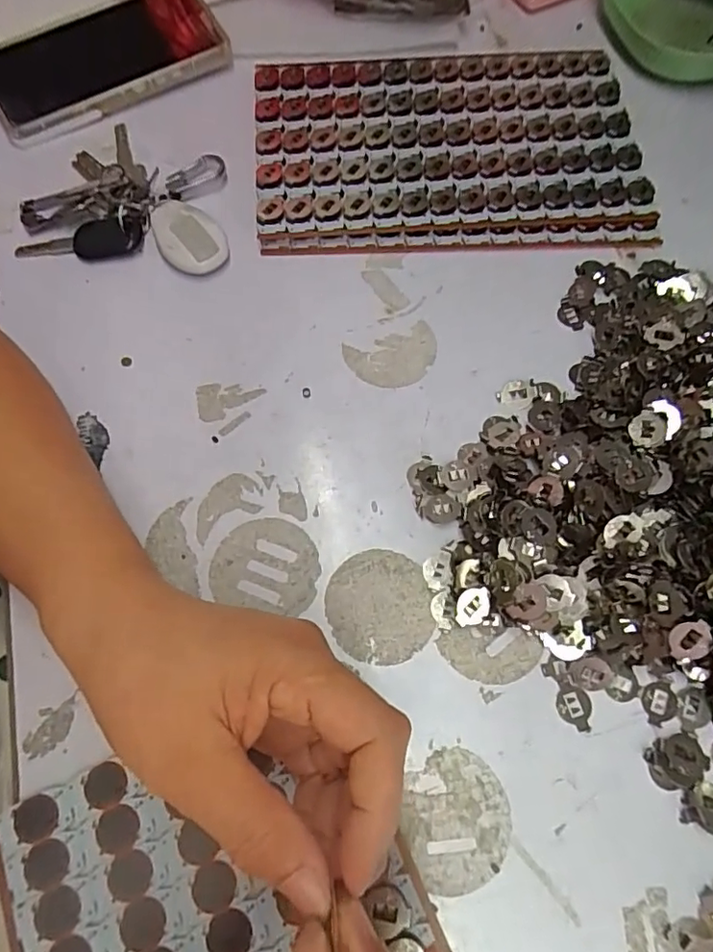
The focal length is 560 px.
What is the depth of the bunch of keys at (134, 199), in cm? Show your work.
Opposite edges: (14, 252), (228, 252)
Physical span ~ 13.8 cm
Span in pixels = 228 - 14 = 214 px
Depth = focal length * physical span / span in pixels = 560 * 13.8 / 214 = 36.1 cm
